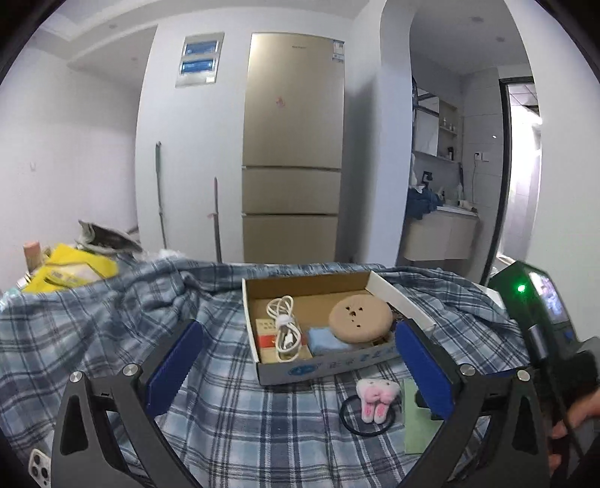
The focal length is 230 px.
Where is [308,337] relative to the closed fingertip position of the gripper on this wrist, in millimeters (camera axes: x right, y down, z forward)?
(11, 68, 140)

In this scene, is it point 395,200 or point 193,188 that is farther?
point 193,188

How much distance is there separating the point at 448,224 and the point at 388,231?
1.742ft

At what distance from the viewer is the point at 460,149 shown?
5.540 ft

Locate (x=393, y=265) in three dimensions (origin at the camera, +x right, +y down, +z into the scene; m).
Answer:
(0.657, 0.087, 1.515)

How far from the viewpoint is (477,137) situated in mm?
1472

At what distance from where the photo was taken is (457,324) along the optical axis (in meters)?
0.321

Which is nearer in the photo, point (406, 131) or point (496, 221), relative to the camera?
point (406, 131)

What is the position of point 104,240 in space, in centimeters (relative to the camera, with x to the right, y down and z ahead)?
(-49.1, -3.3, 42.3)

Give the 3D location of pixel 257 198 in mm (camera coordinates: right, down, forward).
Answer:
(-219, -281, 1152)

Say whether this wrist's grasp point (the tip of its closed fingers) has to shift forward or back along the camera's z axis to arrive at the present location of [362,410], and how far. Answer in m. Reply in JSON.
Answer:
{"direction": "forward", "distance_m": 0.053}

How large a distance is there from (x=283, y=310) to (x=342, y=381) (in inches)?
4.84

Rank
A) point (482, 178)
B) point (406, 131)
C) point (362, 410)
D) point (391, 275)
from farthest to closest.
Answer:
point (482, 178), point (406, 131), point (391, 275), point (362, 410)

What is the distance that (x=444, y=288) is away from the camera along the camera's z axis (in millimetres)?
409

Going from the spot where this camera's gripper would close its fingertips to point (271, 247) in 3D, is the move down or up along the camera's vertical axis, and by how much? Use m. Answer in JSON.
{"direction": "up", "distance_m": 0.065}

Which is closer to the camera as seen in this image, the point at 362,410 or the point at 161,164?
the point at 362,410

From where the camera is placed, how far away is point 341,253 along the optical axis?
1781 millimetres

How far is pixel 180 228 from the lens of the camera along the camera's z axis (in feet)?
5.259

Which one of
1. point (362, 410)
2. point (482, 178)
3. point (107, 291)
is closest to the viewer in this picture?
point (362, 410)

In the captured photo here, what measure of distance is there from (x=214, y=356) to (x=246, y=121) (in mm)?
1096

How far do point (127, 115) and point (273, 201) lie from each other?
3.058 m

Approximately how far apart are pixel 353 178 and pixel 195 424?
168.9 cm

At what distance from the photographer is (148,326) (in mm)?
253

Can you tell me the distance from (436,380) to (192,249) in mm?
1842

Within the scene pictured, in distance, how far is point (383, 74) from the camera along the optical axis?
40.96 inches

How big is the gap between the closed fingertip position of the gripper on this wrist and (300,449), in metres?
0.136

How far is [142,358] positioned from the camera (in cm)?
19.7
